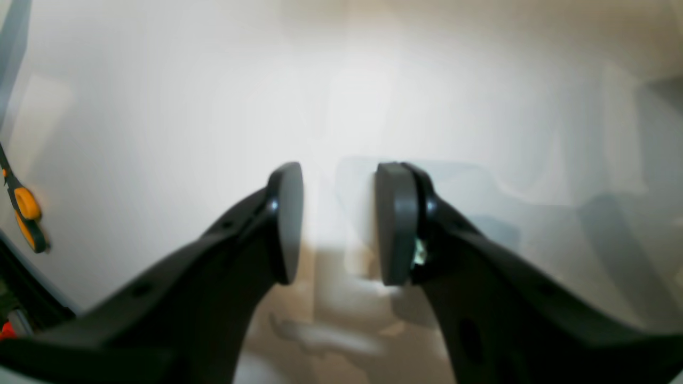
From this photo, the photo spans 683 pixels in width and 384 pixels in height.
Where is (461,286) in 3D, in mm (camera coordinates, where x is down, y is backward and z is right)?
(24, -77, 30)

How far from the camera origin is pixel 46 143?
23.5cm

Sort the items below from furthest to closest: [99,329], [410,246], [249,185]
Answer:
1. [249,185]
2. [410,246]
3. [99,329]

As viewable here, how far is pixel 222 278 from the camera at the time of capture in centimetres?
7.3

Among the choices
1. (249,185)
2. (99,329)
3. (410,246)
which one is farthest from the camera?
(249,185)

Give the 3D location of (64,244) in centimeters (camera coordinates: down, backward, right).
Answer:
(4.8, -28.1, -27.9)

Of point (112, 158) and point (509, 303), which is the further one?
point (112, 158)

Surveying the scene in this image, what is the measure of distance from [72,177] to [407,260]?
288 millimetres

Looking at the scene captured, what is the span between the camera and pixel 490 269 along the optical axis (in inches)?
2.58

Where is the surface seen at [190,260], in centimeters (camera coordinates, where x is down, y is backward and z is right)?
(1.5, -6.7, -3.6)

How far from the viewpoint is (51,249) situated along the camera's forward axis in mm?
298

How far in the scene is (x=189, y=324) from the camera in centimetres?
6.2

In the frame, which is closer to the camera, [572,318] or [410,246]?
[572,318]

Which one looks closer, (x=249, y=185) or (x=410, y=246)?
(x=410, y=246)

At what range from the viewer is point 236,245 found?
7.8cm

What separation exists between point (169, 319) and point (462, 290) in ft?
0.224

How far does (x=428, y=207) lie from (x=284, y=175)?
0.158ft

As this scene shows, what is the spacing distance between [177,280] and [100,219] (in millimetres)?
249

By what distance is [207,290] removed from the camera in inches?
2.66

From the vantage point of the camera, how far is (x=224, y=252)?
0.242 ft

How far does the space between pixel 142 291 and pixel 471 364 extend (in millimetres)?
79

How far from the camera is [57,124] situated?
22.0cm

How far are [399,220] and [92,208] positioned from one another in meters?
0.276
